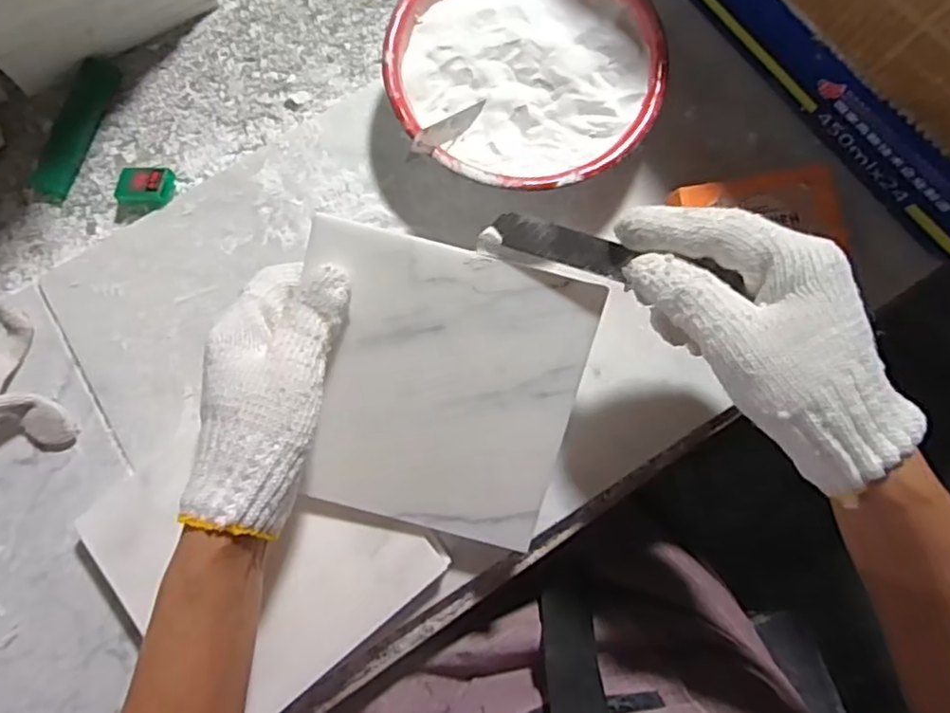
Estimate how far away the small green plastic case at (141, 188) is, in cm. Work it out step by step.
Edges: (115, 188), (175, 188)
Real size ≈ 4.1 cm
Size in pixels = 175 - 115 = 60 px
Focal length ≈ 630 px
Distance = focal length × real size / size in pixels = 630 × 4.1 / 60 = 43.0 cm
